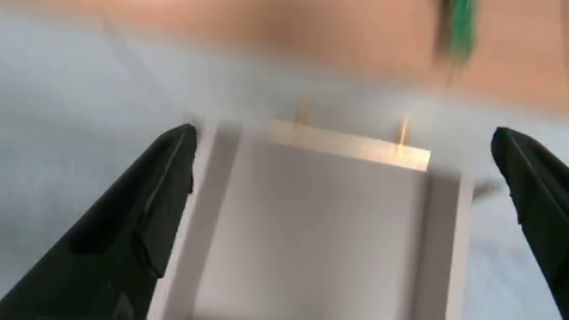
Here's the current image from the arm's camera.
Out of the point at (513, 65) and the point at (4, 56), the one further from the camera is the point at (4, 56).
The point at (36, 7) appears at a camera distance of 255 millimetres.
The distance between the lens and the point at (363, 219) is 590 millimetres.
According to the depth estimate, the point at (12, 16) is 256 millimetres from the camera.
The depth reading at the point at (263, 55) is 243 millimetres.
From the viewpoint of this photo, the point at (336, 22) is 251 millimetres away.
